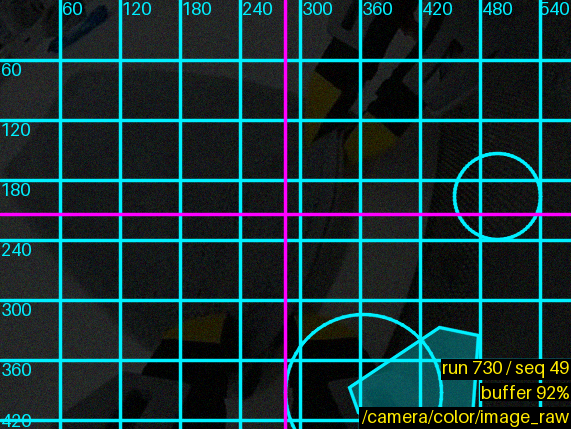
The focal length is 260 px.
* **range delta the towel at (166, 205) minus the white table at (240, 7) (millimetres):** -127
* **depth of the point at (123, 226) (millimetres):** 137
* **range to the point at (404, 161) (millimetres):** 156
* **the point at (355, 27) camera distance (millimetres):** 101
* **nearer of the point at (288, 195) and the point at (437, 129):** point at (288, 195)
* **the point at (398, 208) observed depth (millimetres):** 144
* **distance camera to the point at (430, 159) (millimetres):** 155
